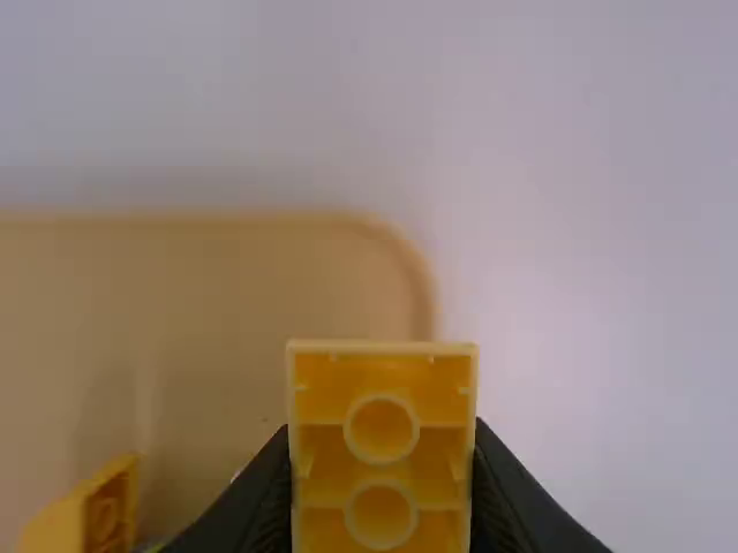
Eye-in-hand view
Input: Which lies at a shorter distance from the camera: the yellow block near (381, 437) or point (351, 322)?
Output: The yellow block near (381, 437).
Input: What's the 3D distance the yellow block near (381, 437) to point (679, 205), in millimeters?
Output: 131 millimeters.
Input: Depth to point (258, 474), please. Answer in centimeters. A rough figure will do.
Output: 7 centimeters.
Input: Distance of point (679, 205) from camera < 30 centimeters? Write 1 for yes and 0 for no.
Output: 1
